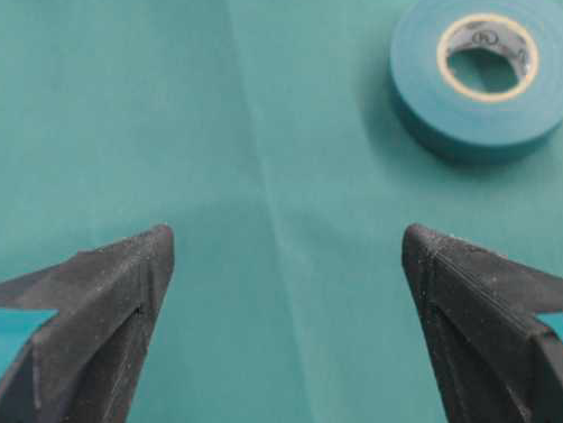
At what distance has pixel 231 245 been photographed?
26.2 centimetres

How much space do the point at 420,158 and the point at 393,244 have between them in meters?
0.036

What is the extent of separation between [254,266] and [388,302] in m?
0.050

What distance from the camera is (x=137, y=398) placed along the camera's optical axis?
24.3cm

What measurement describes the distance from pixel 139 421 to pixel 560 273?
15.5 cm

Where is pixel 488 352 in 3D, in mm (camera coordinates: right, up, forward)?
(33, -23, 116)

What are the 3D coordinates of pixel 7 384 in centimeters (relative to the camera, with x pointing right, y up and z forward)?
(-3.4, -2.2, 8.9)

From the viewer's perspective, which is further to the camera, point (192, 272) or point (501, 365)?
point (192, 272)

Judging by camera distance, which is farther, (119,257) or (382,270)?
(382,270)

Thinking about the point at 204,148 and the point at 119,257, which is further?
the point at 204,148

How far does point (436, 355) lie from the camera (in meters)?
0.143

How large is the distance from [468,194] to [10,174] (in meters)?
0.174

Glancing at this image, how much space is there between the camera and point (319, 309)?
0.828 feet

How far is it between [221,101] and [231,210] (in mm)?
46

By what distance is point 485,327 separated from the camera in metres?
0.117

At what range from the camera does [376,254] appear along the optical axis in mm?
259

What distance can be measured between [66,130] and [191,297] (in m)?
0.086

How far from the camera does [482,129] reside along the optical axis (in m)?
0.256

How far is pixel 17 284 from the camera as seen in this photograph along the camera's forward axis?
115 mm

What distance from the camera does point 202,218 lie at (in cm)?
26.6

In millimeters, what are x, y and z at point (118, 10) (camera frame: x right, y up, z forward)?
(-69, 85, 300)

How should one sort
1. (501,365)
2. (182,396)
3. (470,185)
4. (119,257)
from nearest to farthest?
(501,365), (119,257), (182,396), (470,185)

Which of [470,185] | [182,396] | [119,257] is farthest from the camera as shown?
[470,185]
